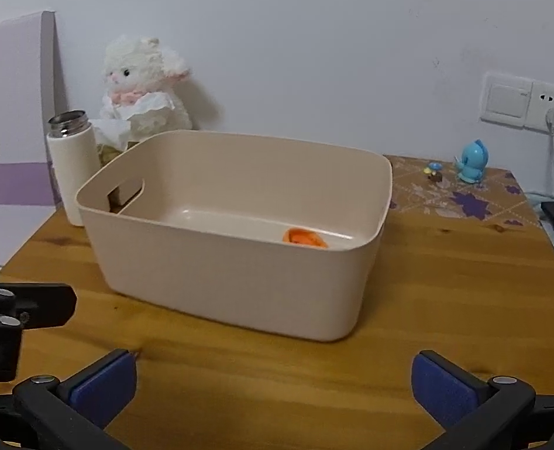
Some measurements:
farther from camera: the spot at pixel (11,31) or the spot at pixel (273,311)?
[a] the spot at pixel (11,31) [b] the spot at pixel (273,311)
[a] the spot at pixel (11,31)
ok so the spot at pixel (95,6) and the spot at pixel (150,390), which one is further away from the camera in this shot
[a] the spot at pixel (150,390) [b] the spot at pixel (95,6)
[b] the spot at pixel (95,6)
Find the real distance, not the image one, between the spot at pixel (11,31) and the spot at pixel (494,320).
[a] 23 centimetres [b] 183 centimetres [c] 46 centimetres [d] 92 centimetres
[d] 92 centimetres
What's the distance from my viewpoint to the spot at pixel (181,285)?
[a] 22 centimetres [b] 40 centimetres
[b] 40 centimetres
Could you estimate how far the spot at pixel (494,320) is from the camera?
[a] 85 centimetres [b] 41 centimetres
[b] 41 centimetres
